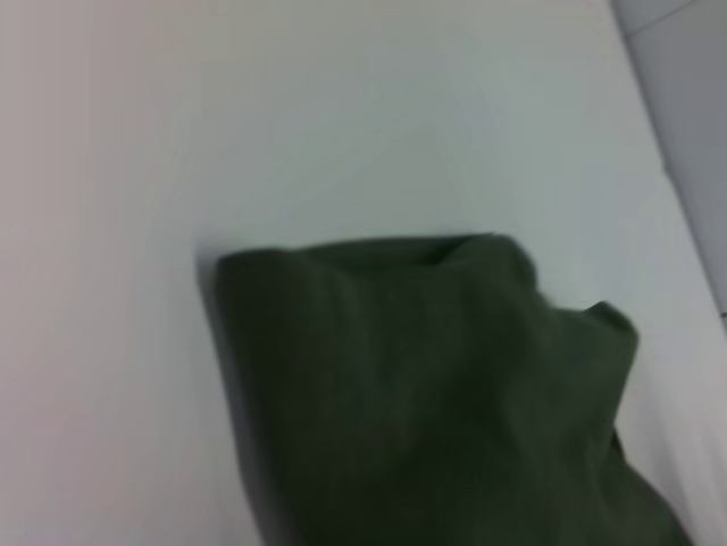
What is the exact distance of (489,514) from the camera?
250 millimetres

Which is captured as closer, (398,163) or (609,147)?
(398,163)

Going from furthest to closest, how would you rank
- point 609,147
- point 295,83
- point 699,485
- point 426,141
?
point 609,147, point 699,485, point 426,141, point 295,83

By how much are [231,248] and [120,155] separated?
50 mm

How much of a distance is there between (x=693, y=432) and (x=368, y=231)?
41.4cm

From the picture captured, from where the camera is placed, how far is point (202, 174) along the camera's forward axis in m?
0.26

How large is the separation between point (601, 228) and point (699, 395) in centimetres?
19.1

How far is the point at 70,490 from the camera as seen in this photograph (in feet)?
0.60

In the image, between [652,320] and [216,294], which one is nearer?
[216,294]

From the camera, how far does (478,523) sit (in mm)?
246

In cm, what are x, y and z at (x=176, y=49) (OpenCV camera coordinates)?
(-6.9, -8.8, 26.9)

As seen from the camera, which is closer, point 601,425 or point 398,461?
point 398,461

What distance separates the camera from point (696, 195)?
2.783 ft

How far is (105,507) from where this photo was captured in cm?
18.8

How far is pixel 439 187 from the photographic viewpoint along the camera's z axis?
39.4 cm

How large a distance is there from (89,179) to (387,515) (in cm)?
14.8

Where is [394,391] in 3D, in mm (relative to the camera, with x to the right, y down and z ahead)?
(14, 42, 256)

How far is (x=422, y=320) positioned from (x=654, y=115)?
73.6 cm

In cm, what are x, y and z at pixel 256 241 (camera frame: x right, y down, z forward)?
(-3.8, -1.4, 26.6)

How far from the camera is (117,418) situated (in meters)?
0.20

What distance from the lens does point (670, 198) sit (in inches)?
32.26

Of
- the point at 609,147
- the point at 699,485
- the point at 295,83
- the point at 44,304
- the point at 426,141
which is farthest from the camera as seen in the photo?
the point at 609,147

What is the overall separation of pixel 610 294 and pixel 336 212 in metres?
0.32
